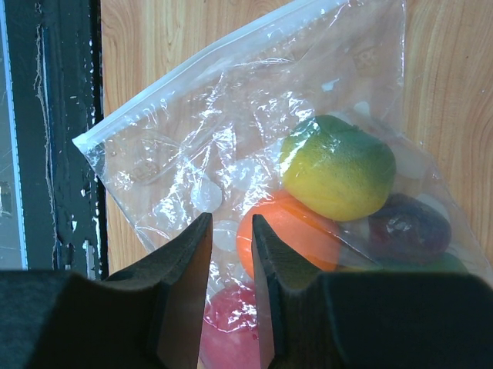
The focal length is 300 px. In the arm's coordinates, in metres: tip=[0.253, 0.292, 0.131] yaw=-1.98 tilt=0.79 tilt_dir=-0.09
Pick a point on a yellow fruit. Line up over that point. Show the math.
Yellow fruit: pixel (337, 168)
Where the gripper would land: (278, 189)
Offset right in the image ~ 0.049 m
Offset up in the image ~ 0.025 m
Image right, in the arm's axes = (cos(yaw), sin(yaw)) = (cos(-1.98), sin(-1.98)) = (-0.398, -0.917)
Image up, in the arm's axes = (-sin(yaw), cos(yaw)) = (0.917, -0.398)
Move = offset right * image right + offset up * image up = 0.049 * (-0.398, -0.917) + 0.025 * (0.917, -0.398) = (0.003, -0.055) m
Target = tip + move = (0.253, 0.292) + (0.003, -0.055) = (0.256, 0.237) m
Distance to move = sqrt(0.003**2 + (-0.055)**2) = 0.055 m
Lined up already (within 0.02 m)? 0.055 >= 0.02, so no
